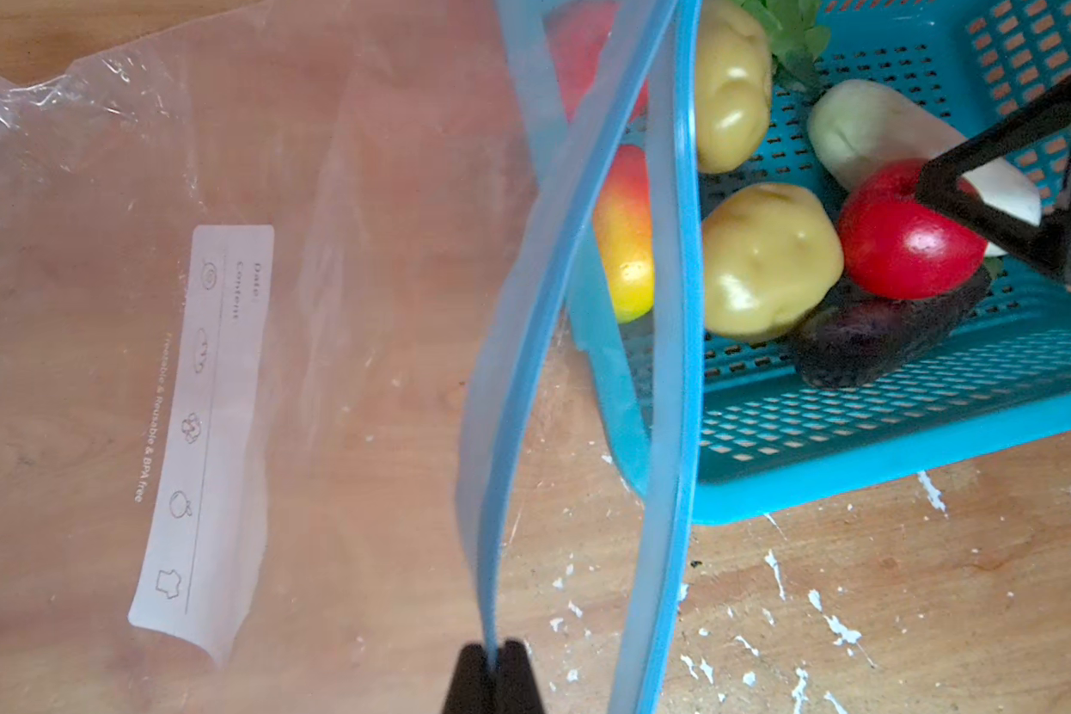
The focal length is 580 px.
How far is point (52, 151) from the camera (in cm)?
29.0
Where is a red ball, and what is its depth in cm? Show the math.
Pixel: (913, 256)
Edges: (861, 186), (944, 293)
Span in pixels = sqrt((944 - 861)^2 + (293 - 186)^2) = 135 px
Actual span ≈ 6.1 cm
Depth = focal length * actual span / span in pixels = 580 * 6.1 / 135 = 26.2 cm
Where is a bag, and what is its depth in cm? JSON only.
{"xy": [139, 299], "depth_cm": 28.2}
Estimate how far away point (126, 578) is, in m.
0.259
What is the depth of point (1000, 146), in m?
0.215
